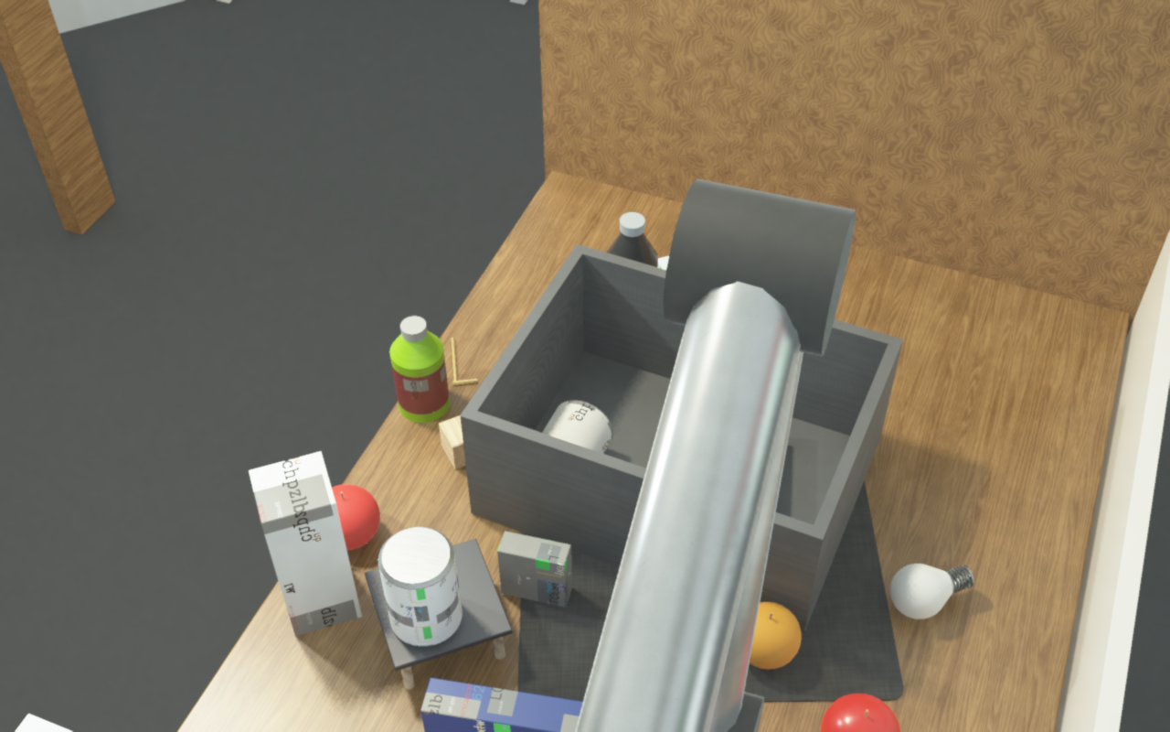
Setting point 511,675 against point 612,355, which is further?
point 612,355

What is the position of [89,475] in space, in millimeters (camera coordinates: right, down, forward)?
(-895, 197, 2444)

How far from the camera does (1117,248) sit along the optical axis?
1719 mm

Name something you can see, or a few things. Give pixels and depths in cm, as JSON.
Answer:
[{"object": "bulb", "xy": [927, 588], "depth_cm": 142.1}, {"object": "box", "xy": [306, 543], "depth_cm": 134.9}]

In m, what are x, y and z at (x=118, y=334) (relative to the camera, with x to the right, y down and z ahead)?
(-0.928, -0.063, 2.691)

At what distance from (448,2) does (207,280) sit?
114.0 cm

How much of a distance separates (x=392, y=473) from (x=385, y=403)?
966 millimetres

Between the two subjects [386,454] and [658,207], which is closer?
[386,454]

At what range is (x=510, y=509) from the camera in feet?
4.983

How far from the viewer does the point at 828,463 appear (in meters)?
1.603

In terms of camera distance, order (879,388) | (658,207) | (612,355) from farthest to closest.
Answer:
1. (658,207)
2. (612,355)
3. (879,388)

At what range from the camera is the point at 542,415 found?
5.427 feet

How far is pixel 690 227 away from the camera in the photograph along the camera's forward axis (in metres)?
0.877

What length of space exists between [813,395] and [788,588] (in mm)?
294

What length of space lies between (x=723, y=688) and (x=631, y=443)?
527mm

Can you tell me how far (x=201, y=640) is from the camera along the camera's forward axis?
2204mm

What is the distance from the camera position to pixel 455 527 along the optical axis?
1.549 meters

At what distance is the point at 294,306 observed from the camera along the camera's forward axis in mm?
2741
